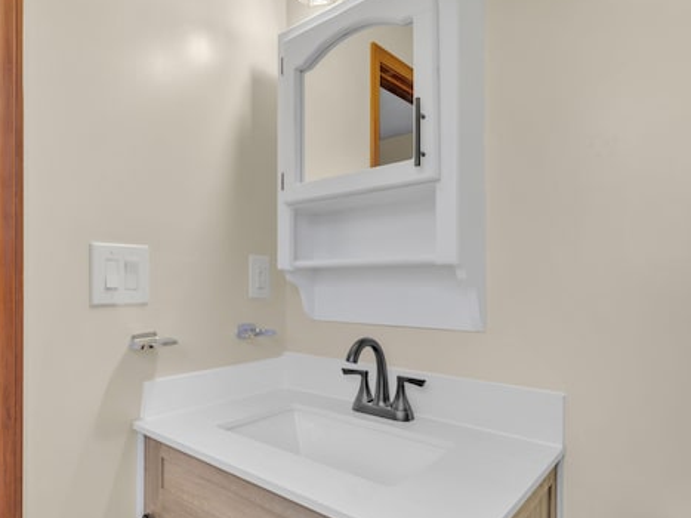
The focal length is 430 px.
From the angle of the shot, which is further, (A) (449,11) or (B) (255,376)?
(B) (255,376)

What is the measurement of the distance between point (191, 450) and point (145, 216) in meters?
0.55

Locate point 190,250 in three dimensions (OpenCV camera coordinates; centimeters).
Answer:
(-41, -2, 110)

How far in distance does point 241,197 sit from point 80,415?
68 cm

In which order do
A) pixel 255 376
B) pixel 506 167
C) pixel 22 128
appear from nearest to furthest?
1. pixel 22 128
2. pixel 506 167
3. pixel 255 376

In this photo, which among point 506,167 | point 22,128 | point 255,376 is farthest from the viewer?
point 255,376

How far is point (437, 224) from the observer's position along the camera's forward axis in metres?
0.92

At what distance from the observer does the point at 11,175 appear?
79cm

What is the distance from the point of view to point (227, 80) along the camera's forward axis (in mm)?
1200

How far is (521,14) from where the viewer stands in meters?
0.99

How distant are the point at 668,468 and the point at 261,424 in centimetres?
84

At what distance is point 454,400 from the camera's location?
3.42 ft

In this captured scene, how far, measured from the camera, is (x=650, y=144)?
846 mm

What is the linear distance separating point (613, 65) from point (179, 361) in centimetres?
115

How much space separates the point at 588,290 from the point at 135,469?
107 cm

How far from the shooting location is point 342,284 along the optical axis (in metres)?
1.23

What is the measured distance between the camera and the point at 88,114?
2.98ft

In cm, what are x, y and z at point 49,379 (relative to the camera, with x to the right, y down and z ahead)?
(-61, 25, 83)

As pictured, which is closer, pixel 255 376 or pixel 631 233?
pixel 631 233

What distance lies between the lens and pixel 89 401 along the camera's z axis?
34.9 inches

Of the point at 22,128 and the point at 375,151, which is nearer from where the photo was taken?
the point at 22,128

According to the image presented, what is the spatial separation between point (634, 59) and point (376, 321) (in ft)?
2.55

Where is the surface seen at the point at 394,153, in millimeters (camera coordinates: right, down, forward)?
(106, -238, 991)
